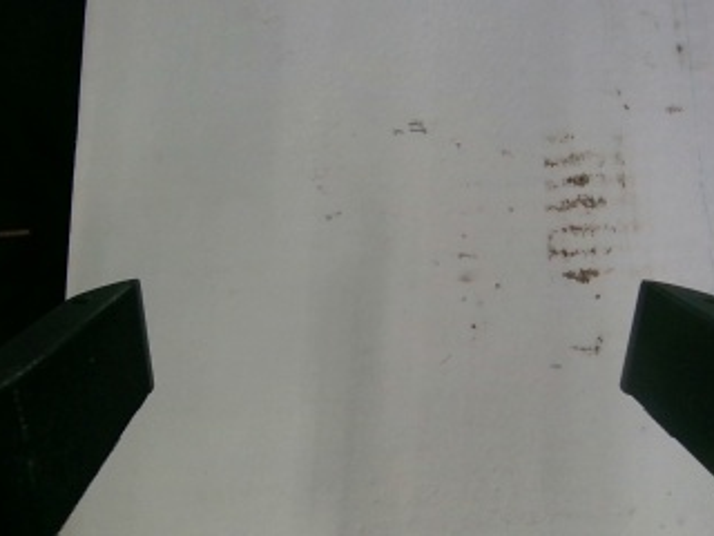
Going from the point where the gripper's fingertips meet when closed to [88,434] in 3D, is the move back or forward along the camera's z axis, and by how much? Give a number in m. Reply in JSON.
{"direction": "back", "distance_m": 0.041}

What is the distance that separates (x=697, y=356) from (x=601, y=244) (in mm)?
161

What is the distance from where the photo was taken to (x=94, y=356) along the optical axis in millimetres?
74

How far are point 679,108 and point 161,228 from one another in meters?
0.253

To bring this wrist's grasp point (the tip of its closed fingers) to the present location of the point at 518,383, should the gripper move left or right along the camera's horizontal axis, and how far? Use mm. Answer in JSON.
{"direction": "right", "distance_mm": 68}

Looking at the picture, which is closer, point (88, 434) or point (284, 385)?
point (88, 434)

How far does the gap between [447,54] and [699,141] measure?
12.8cm

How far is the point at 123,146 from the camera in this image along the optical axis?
0.224 meters

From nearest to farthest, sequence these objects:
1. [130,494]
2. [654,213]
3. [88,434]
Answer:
[88,434] → [130,494] → [654,213]

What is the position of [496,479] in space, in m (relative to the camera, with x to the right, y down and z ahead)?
(0.062, 0.094, 0.217)

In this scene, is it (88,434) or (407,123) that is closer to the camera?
(88,434)

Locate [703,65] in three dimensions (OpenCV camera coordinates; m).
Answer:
(0.168, -0.098, 0.240)

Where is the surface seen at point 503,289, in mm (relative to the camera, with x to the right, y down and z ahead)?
(67, 10, 225)

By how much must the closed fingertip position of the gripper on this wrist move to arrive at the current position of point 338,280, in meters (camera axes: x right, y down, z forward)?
(-0.014, -0.003, 0.110)

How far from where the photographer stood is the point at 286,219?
0.224 m

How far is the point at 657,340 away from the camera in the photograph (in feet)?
0.293

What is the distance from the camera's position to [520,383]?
0.221m

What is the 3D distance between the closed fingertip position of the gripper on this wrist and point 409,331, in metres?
0.112

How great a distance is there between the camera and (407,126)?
9.08 inches

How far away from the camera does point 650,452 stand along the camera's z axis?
0.724ft

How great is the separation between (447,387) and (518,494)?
0.056m

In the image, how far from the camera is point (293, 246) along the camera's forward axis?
22.3cm

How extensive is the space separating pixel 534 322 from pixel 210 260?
0.151 m

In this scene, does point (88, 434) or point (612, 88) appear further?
point (612, 88)

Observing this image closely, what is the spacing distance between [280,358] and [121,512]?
97mm

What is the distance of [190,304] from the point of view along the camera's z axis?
218 mm

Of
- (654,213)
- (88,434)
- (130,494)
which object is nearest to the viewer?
(88,434)
